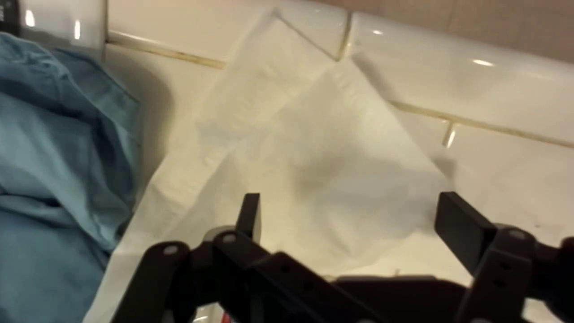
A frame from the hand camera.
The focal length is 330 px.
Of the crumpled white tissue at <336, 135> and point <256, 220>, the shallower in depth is point <256, 220>.
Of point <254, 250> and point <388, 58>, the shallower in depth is point <254, 250>.
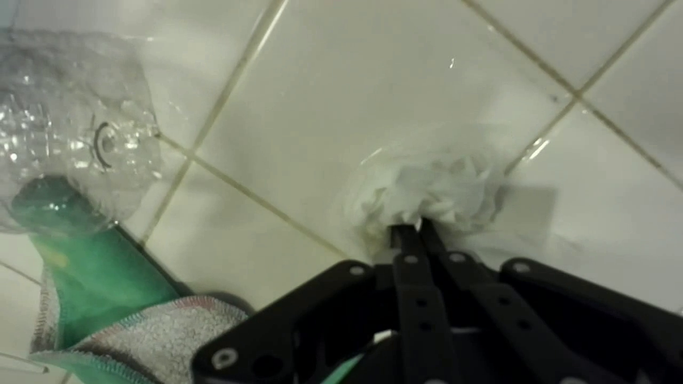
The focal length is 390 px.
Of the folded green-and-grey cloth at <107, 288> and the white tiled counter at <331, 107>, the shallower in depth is the white tiled counter.
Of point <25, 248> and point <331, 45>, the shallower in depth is point <331, 45>.
